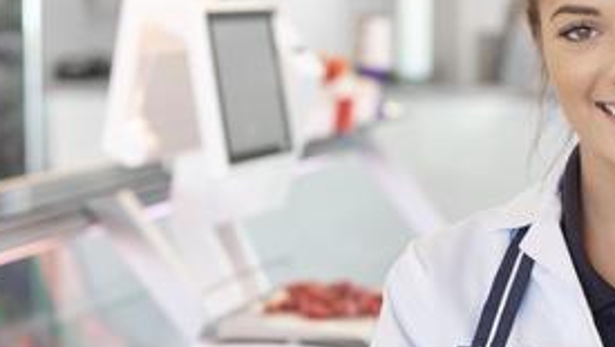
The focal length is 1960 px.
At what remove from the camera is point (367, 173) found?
4411 millimetres

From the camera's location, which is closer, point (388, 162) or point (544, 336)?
point (544, 336)

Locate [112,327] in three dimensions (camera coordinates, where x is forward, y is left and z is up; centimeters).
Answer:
(364, 36, -29)

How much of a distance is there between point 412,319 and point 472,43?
8248mm

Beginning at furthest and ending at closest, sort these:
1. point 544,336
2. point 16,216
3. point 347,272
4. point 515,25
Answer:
1. point 515,25
2. point 347,272
3. point 16,216
4. point 544,336

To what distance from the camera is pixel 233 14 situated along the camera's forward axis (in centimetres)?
342

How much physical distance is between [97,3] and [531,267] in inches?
282

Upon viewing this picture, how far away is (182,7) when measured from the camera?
10.9ft

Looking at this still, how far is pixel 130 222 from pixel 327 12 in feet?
22.5

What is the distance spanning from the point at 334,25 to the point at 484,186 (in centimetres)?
349

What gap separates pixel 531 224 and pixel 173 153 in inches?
63.4

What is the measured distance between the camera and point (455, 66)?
9569 mm

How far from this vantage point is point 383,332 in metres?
1.94

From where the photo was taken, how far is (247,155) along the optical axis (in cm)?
342

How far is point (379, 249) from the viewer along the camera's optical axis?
14.4 ft

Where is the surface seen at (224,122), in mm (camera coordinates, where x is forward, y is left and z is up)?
(3338, 140, 87)

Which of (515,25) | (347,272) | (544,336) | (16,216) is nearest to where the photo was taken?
(544,336)

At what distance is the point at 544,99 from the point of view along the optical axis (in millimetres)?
2085

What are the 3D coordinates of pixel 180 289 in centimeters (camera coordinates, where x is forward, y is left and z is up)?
(327, 21, -19)

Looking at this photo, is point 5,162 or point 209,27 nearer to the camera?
point 209,27

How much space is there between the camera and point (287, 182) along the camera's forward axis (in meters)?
3.62

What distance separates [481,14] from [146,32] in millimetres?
6727
